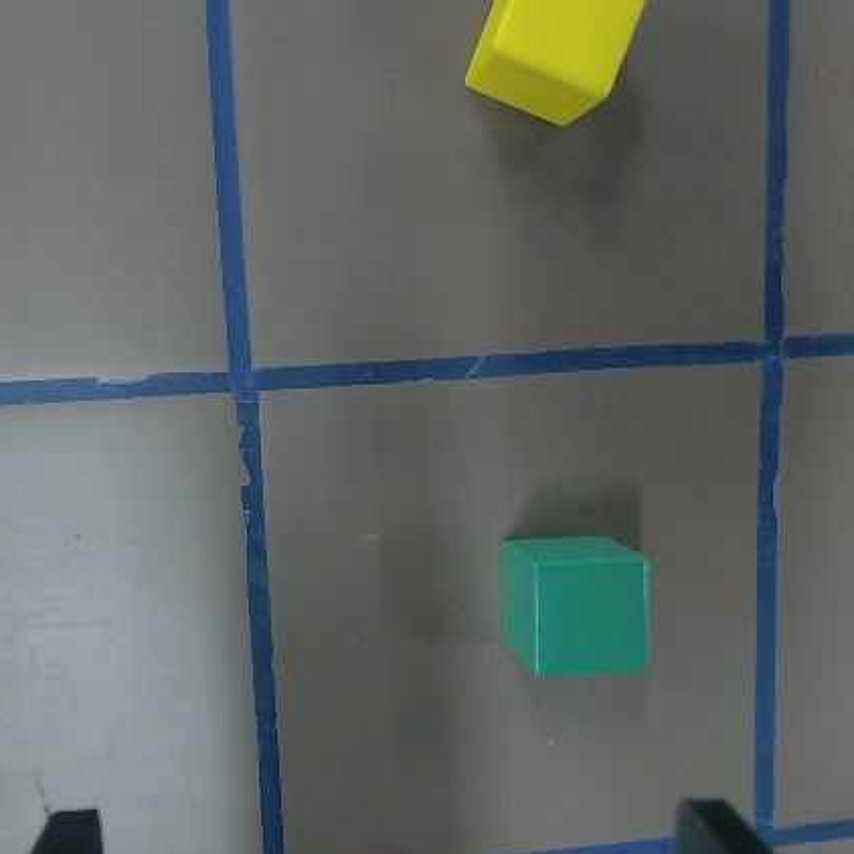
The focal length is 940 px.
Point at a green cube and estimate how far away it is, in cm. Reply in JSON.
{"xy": [575, 591], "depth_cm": 38.5}
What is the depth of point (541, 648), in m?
0.388
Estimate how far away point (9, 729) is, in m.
0.427
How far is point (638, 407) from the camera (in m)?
0.428
